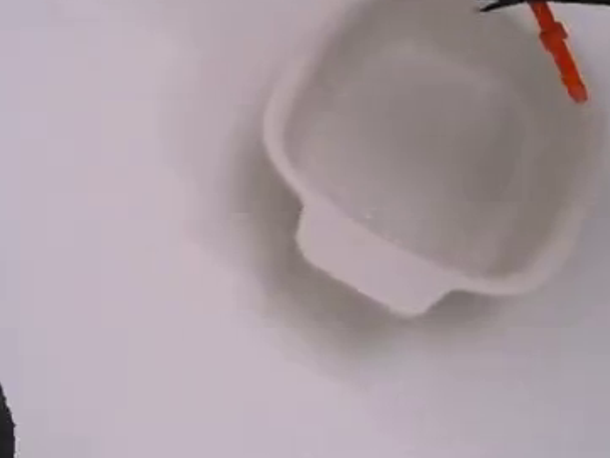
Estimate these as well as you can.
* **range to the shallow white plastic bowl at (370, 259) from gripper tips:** 151 millimeters
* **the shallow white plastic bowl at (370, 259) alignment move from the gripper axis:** right 14 millimeters, then down 64 millimeters
